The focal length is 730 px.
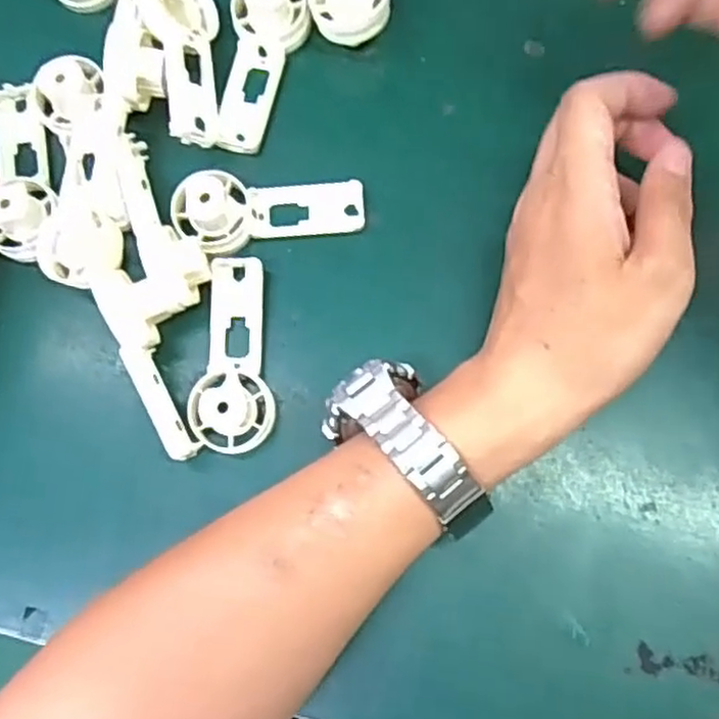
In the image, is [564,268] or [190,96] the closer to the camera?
[564,268]

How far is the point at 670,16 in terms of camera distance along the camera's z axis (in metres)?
0.281

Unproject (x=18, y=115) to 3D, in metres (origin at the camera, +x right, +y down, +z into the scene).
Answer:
(-0.180, -0.128, 0.396)

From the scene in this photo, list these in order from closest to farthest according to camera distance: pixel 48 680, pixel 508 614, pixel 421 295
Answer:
pixel 48 680 → pixel 508 614 → pixel 421 295

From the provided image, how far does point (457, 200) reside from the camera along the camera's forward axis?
372mm

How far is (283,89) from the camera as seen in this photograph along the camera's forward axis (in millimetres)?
392

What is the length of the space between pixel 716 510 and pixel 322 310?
20.9cm

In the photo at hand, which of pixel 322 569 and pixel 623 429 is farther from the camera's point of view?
pixel 623 429

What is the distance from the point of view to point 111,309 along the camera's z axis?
0.332m

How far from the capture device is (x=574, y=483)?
33.7 cm

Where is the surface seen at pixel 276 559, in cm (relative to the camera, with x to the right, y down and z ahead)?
(-3.2, 7.7, 27.7)

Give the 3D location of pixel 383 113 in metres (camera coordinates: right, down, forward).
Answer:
(0.013, -0.127, 0.387)

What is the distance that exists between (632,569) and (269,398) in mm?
186

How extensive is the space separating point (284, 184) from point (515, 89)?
0.422 ft

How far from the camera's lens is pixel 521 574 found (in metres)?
0.328

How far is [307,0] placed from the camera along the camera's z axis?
383 mm

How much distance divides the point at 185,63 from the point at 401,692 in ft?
1.038

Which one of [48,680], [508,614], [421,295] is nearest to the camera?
[48,680]

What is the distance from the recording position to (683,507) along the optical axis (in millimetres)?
333

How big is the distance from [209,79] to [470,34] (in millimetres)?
138

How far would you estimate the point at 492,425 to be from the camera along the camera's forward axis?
0.285m

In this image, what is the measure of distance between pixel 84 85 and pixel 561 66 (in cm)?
24.2

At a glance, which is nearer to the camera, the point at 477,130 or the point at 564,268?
the point at 564,268
